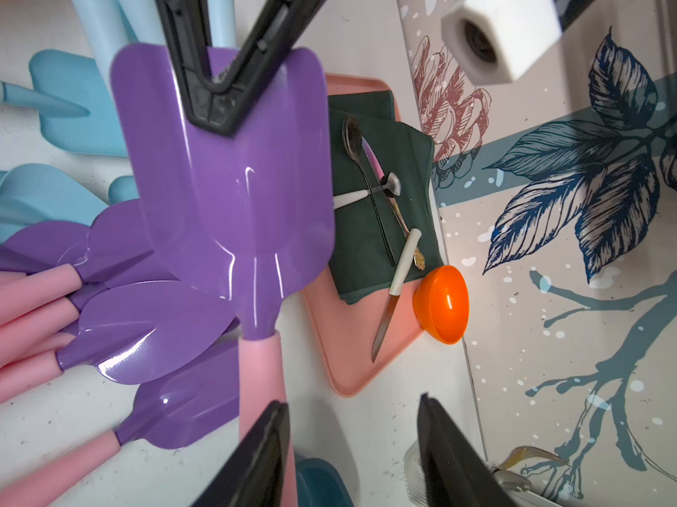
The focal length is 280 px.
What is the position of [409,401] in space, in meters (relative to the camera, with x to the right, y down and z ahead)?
(0.112, 0.216, 0.443)

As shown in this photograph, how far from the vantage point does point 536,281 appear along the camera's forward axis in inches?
19.53

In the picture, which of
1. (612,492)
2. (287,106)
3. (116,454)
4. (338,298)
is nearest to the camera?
(287,106)

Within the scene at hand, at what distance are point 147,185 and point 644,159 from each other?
56.3 cm

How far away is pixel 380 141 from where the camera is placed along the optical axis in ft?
1.43

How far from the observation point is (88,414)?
22.2 centimetres

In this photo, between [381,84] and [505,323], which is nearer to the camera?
[381,84]

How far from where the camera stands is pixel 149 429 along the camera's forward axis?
239mm

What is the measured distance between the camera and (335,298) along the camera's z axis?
0.37m

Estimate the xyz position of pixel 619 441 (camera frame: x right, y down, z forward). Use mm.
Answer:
(471, 294, 456)

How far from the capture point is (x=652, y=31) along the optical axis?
0.34 m

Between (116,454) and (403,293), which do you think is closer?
(116,454)

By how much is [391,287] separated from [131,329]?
1.009 ft

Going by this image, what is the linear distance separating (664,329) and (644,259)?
0.10m

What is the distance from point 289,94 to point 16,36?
0.821 feet

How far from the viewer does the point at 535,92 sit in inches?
17.35

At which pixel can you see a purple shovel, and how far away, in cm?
(229, 198), 12.1 cm

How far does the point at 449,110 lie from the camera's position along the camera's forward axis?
1.758 ft
